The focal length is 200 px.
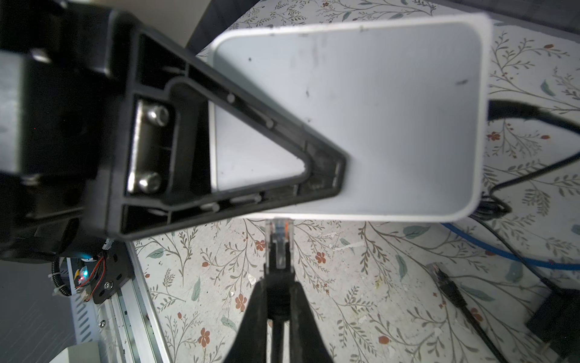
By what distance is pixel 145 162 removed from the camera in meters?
0.068

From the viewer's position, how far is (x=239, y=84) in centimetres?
8.0

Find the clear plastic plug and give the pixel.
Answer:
(278, 239)

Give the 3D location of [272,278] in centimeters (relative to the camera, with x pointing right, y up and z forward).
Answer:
(-0.3, -4.1, 8.8)

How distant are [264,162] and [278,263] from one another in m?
0.044

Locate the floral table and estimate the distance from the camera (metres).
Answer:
(346, 299), 0.248 metres

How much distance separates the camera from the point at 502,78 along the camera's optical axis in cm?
30.1

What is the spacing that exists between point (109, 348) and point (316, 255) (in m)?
0.333

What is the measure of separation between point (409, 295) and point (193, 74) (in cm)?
29.1

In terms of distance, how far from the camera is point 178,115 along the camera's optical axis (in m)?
0.070

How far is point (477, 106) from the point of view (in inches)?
2.83

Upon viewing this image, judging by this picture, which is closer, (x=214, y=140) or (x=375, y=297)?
(x=214, y=140)

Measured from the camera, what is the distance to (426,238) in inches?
9.86

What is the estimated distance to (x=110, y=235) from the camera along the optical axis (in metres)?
0.067

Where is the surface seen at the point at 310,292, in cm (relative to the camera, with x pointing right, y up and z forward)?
(4.0, -13.9, 26.0)

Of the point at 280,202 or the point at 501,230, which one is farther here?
the point at 501,230

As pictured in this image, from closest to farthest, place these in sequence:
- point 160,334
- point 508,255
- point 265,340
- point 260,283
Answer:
point 265,340, point 260,283, point 508,255, point 160,334

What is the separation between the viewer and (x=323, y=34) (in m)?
0.076

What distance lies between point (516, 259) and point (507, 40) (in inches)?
12.68
